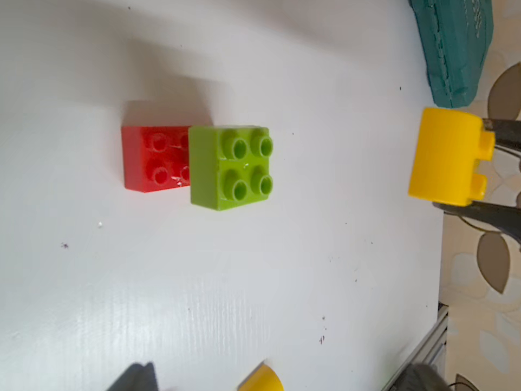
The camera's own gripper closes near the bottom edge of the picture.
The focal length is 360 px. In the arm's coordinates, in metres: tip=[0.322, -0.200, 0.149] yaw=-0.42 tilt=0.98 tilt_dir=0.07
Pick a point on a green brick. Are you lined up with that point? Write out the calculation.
Green brick: at (230, 179)
Where the gripper would land if it went straight down: (62, 277)
Gap right in the picture ~ 0.036 m
Gap up in the picture ~ 0.045 m
Picture right, in the arm's axes = (cos(yaw), sin(yaw)) = (cos(-0.42), sin(-0.42)) = (0.913, -0.408)
Picture up, in the arm's axes = (-sin(yaw), cos(yaw)) = (0.408, 0.913)
Move = gap right * picture right + gap up * picture up = 0.036 * (0.913, -0.408) + 0.045 * (0.408, 0.913) = (0.051, 0.026) m
New position = tip + move = (0.322, -0.200) + (0.051, 0.026) = (0.373, -0.174) m
Distance to move = sqrt(0.051**2 + 0.026**2) = 0.057 m
Lined up (within 0.02 m)? 0.057 >= 0.02, so no
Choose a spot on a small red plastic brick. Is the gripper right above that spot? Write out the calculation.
Small red plastic brick: at (154, 145)
Where the gripper would land if it went straight down: (62, 277)
Gap right in the picture ~ 0.037 m
Gap up in the picture ~ 0.059 m
Picture right, in the arm's axes = (cos(yaw), sin(yaw)) = (cos(-0.42), sin(-0.42)) = (0.913, -0.408)
Picture up, in the arm's axes = (-sin(yaw), cos(yaw)) = (0.408, 0.913)
Move = gap right * picture right + gap up * picture up = 0.037 * (0.913, -0.408) + 0.059 * (0.408, 0.913) = (0.058, 0.039) m
New position = tip + move = (0.322, -0.200) + (0.058, 0.039) = (0.380, -0.161) m
Distance to move = sqrt(0.058**2 + 0.039**2) = 0.070 m
Lined up (within 0.02 m)? 0.070 >= 0.02, so no
